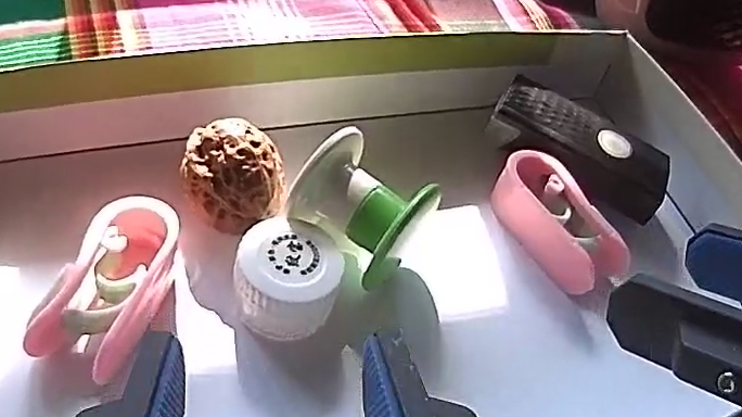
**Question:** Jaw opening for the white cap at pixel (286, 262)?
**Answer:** 2.6 cm

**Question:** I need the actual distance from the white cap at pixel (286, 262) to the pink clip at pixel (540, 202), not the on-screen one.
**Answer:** 8.2 cm

